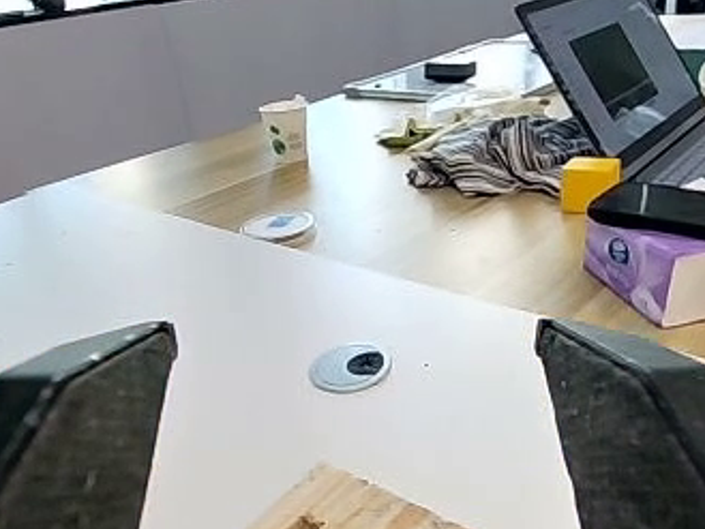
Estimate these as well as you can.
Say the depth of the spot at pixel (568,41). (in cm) The depth is 75.9 cm.
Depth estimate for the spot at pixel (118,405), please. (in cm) That's 8.1 cm.
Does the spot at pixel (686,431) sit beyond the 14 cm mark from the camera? No.
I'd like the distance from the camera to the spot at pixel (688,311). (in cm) Somewhere near 48.2 cm.
